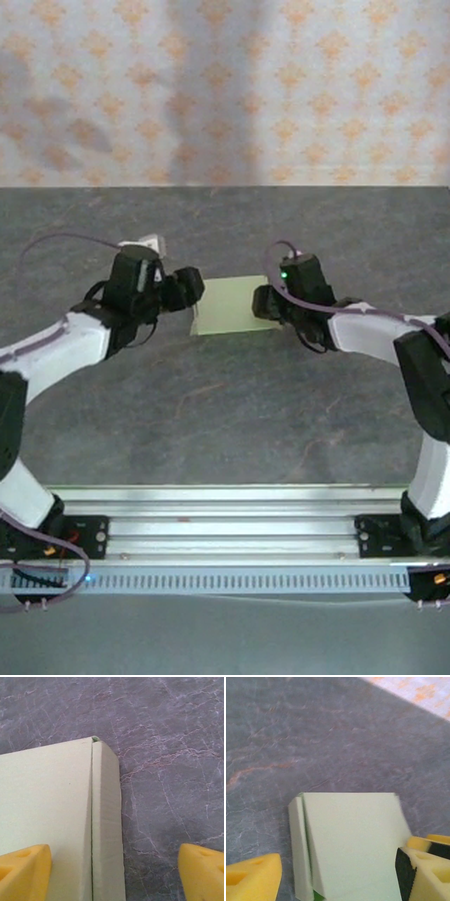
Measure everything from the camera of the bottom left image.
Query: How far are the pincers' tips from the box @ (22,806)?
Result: 6 cm, roughly.
